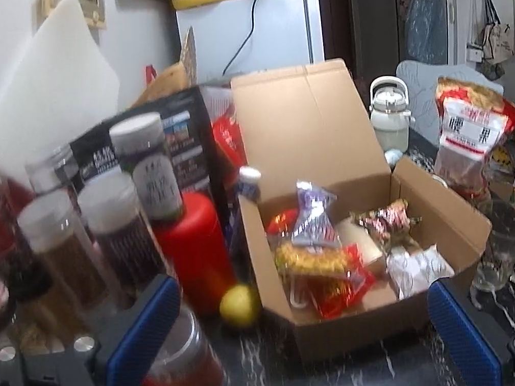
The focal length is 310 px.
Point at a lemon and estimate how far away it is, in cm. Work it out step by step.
Position in the image: (241, 307)
Edges: (221, 299), (260, 312)
Apparent size = √((260 - 221)² + (312 - 299)²) = 41 px
Real size ≈ 5.0 cm
Distance = focal length · real size / apparent size = 310 · 5.0 / 41 = 37.8 cm
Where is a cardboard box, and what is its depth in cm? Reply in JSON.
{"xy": [303, 120], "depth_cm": 53.6}
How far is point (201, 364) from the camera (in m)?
0.260
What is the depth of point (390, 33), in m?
3.006
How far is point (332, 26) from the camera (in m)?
3.607
